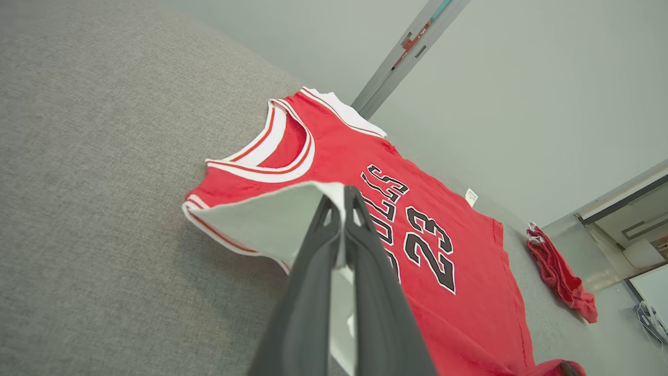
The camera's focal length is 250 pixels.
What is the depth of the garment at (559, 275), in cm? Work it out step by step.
Real size ≈ 19.1 cm
Opposite edges: (529, 238), (595, 321)
Apparent size = √((595 − 529)² + (321 − 238)²) = 106 px
Depth = focal length × real size ÷ apparent size = 250 × 19.1 ÷ 106 = 45.0 cm
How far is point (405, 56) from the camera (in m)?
0.686
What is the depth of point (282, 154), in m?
0.271
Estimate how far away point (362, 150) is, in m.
0.368
